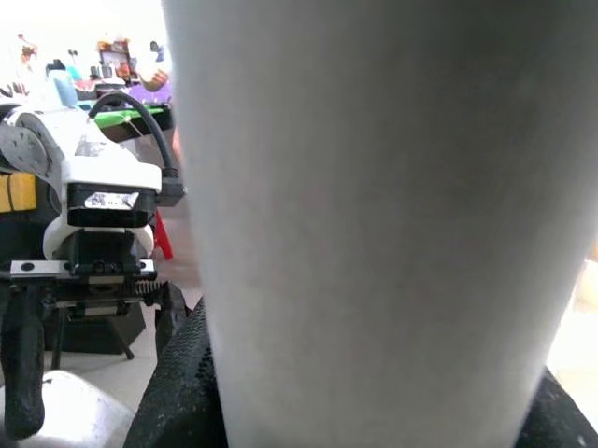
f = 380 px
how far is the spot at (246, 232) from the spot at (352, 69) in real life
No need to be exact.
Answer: Straight-line distance, the spot at (352, 69) to the spot at (246, 232): 2 cm.
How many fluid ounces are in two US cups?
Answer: 16 fluid ounces
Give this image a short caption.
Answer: Grey object close up beside a robot arm
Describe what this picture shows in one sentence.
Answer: A large, blurry grey object fills the middle of the view, with a white and black robot arm and gripper on the left and a cluttered, brightly lit room behind.
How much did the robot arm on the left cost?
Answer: I can't tell its price from a photo.
